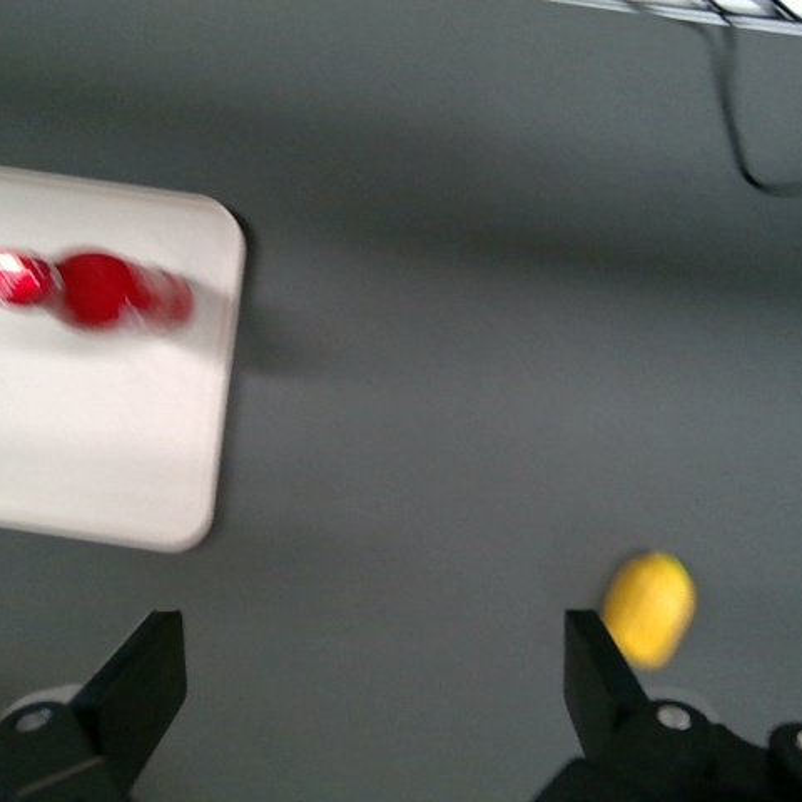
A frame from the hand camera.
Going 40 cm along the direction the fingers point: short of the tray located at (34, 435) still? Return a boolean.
false
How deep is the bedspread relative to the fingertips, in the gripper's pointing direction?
This photo doesn't show any bedspread.
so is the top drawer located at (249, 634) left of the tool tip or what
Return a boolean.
No top drawer in view, so I can't say.
